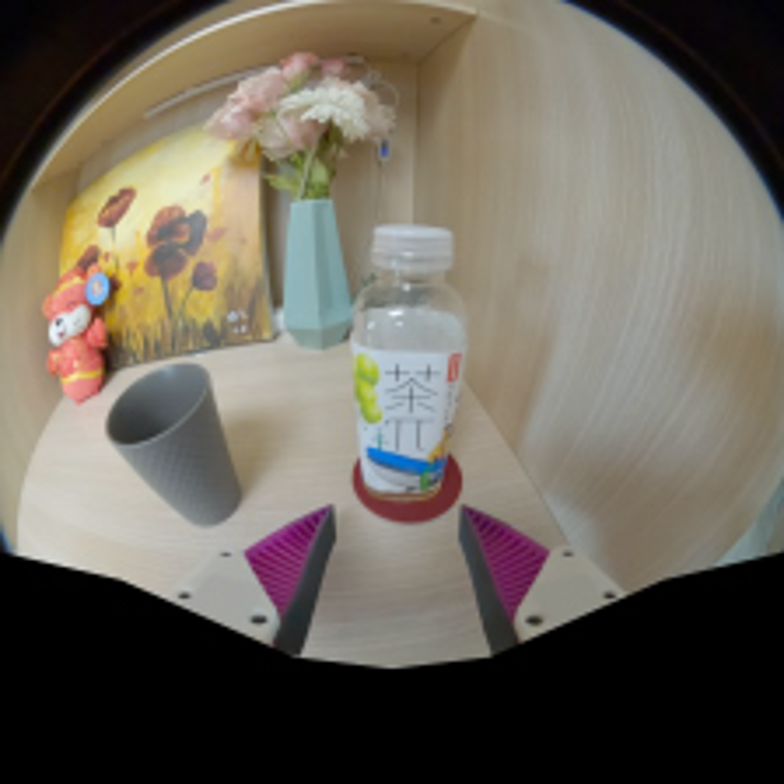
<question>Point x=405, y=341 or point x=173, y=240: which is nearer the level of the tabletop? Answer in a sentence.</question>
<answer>It's point x=405, y=341.</answer>
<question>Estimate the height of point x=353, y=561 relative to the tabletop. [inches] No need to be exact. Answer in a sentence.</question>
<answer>It's 0 inches up.</answer>
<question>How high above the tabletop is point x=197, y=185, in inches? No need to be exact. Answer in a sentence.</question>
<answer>It's 11 inches up.</answer>
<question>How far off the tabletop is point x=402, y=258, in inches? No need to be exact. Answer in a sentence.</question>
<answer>It's 7 inches up.</answer>
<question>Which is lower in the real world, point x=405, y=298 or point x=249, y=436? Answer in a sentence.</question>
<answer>Point x=249, y=436 is lower.</answer>
